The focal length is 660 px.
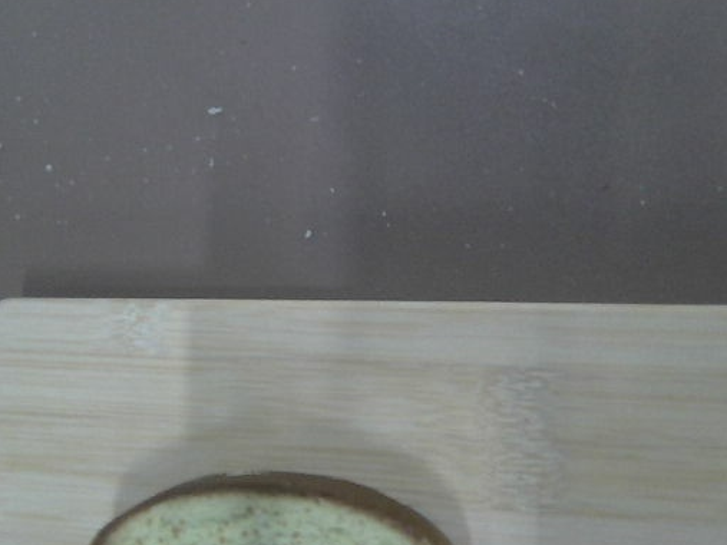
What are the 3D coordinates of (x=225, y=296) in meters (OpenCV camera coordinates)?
(-0.044, 0.008, 0.211)

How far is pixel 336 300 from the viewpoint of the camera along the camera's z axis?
0.20 m

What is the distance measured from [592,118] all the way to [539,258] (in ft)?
0.14

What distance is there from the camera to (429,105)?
204 mm

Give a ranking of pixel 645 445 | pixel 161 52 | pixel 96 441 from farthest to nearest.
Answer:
1. pixel 161 52
2. pixel 96 441
3. pixel 645 445

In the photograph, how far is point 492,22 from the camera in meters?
0.20

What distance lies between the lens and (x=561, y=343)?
179 mm

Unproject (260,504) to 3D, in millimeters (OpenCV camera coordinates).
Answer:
(-27, 60, 170)

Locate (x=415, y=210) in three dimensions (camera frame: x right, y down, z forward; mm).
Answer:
(16, -19, 203)

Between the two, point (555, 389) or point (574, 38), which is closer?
point (555, 389)

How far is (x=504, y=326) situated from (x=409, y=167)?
0.06m

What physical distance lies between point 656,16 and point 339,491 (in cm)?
16.1

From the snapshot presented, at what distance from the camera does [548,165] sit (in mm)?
197

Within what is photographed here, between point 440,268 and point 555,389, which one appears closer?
point 555,389

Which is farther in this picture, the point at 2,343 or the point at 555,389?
the point at 2,343

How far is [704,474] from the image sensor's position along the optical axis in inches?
6.74

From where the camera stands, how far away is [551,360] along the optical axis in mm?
179

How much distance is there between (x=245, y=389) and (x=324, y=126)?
0.278 feet

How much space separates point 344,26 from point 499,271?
0.09 metres

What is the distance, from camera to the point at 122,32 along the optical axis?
223 mm

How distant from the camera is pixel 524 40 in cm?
20.1

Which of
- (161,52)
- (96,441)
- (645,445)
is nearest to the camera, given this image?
(645,445)
